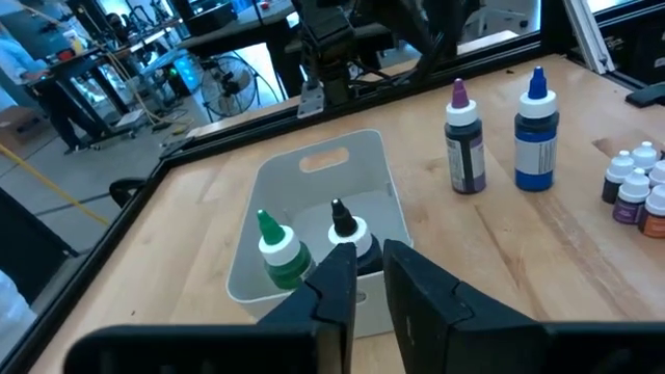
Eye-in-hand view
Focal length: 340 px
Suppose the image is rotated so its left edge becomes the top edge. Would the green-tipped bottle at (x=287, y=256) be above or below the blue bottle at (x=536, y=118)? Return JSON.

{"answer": "above"}

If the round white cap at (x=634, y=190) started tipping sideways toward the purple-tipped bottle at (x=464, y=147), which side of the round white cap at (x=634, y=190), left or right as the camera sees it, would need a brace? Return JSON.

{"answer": "left"}

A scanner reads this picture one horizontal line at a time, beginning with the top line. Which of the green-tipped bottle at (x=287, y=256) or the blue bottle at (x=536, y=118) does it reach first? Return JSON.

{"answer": "the blue bottle"}

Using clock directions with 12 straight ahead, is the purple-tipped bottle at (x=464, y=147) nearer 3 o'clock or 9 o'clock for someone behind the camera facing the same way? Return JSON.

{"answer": "3 o'clock"}

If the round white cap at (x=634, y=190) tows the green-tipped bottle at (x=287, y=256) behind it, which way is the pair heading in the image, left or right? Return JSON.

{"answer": "right"}

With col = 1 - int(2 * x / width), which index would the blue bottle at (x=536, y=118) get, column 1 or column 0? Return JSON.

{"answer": "column 0"}

